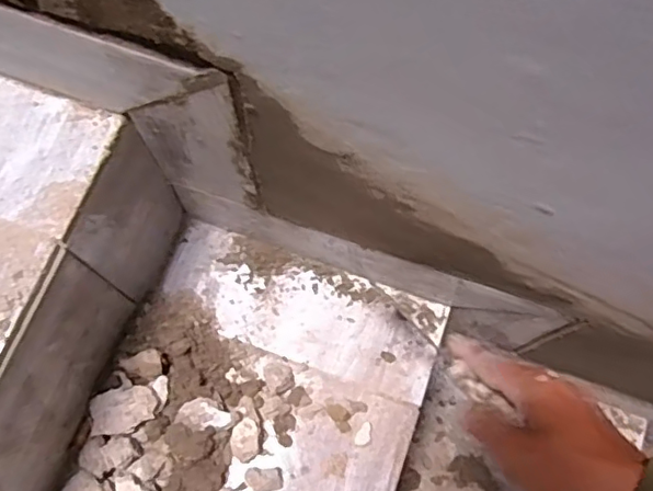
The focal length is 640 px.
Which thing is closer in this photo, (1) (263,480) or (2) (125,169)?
(2) (125,169)

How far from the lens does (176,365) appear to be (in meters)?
0.535

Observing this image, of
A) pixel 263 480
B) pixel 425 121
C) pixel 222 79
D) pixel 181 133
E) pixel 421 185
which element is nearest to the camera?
pixel 425 121

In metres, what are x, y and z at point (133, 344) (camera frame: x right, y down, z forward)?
(-0.162, 0.083, 0.534)

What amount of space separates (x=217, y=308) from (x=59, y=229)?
0.649 feet

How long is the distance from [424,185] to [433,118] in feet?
0.247

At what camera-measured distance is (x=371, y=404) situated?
547mm

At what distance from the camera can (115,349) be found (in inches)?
20.86

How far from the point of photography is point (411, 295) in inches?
22.54

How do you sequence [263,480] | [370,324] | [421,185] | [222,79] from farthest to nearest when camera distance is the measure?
1. [370,324]
2. [263,480]
3. [421,185]
4. [222,79]

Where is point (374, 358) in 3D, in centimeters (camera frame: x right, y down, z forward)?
(4.2, 10.0, 56.1)

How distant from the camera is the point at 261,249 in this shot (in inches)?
22.93

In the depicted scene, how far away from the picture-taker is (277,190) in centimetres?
44.9

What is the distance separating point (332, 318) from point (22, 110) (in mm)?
296

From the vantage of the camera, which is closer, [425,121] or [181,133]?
[425,121]

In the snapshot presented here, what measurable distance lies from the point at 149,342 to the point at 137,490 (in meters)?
0.116

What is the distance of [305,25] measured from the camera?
26.1 centimetres

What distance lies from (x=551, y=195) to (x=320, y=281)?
283 mm

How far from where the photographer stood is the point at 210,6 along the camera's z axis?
273mm

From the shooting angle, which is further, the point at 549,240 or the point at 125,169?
the point at 125,169

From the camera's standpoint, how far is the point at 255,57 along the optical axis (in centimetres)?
29.7

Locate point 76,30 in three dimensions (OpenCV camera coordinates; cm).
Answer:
(-13.3, -11.4, 34.0)

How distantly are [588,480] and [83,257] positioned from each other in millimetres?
332
